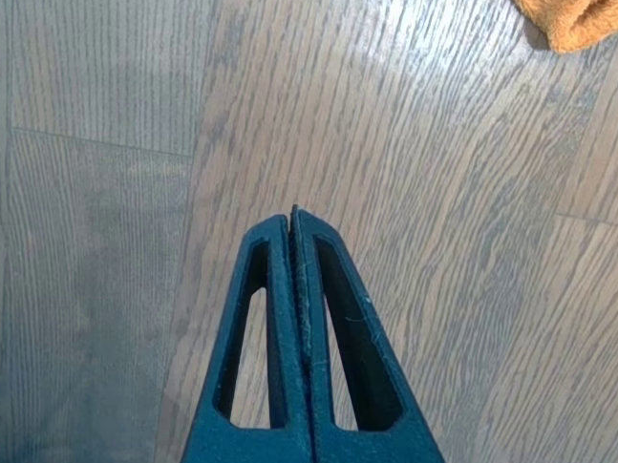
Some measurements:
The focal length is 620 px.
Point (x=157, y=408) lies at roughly forty-eight centimetres from the camera.
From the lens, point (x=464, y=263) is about forty-six centimetres away.
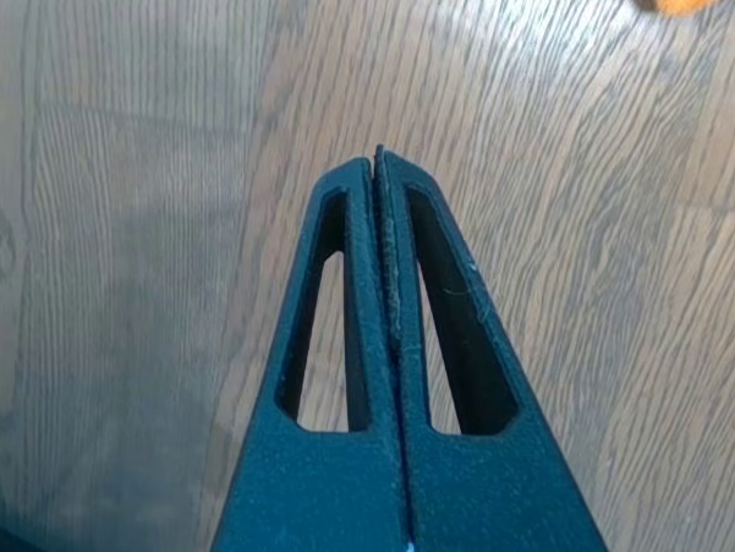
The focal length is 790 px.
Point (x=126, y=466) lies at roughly fifty-three centimetres from the camera.
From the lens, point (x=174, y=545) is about fifty-five centimetres away.
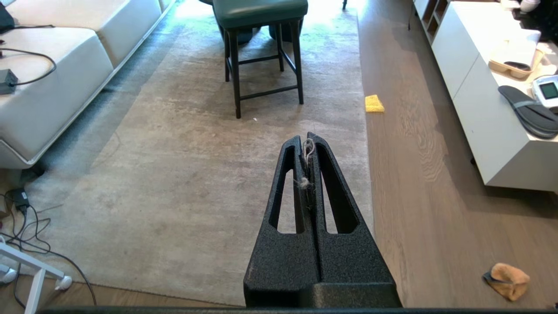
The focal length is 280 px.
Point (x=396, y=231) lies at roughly one hundred twenty-two centimetres from the camera.
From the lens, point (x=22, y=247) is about one hundred twenty centimetres away.
